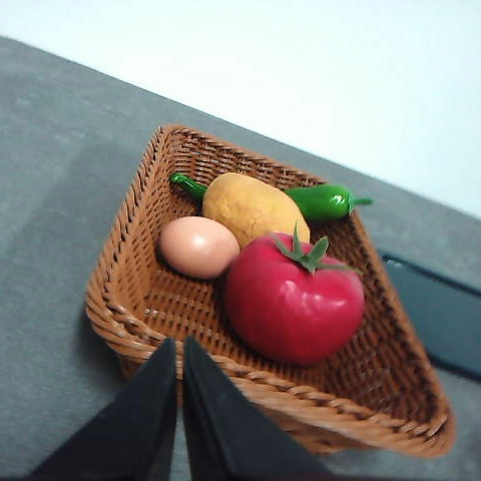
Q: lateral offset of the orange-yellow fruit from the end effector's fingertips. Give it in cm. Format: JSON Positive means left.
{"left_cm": -5.6}
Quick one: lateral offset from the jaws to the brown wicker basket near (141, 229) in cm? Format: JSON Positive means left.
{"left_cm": 2.6}
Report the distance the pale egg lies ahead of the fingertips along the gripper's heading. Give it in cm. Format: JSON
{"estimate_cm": 18.8}
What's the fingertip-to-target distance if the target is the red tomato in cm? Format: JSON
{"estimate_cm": 14.6}
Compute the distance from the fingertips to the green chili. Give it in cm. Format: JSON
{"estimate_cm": 31.2}
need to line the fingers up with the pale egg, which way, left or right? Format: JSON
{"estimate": "right"}
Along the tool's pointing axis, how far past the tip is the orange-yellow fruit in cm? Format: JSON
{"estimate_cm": 23.0}
